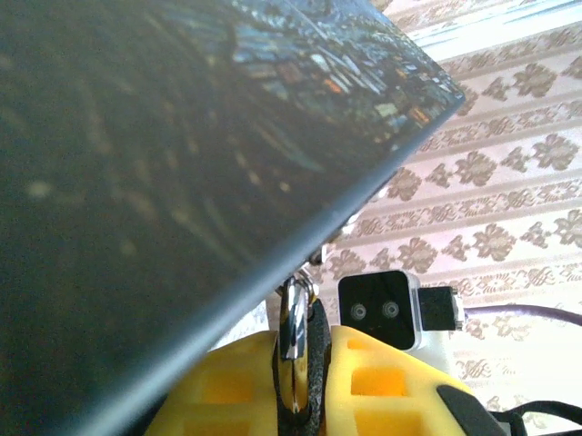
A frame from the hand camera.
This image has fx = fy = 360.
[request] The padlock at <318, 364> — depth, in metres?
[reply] Somewhere near 0.074 metres.
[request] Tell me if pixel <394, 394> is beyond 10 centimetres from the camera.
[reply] nope
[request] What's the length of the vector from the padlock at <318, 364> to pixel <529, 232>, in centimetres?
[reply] Roughly 69.1 centimetres in a straight line.
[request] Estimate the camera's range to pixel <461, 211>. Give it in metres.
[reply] Maybe 0.660 metres.
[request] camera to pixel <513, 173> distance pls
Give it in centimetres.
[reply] Roughly 64.6 centimetres.
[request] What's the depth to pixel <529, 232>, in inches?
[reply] Somewhere near 24.6 inches.
